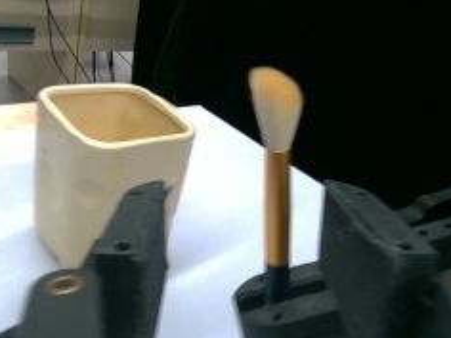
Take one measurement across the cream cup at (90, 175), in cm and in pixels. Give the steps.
True size ≈ 9.6 cm
Edges: (35, 175), (184, 175)
Apparent size = 184 - 35 = 149 px
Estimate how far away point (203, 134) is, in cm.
52.1
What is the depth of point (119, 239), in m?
0.076
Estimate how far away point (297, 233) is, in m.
0.385
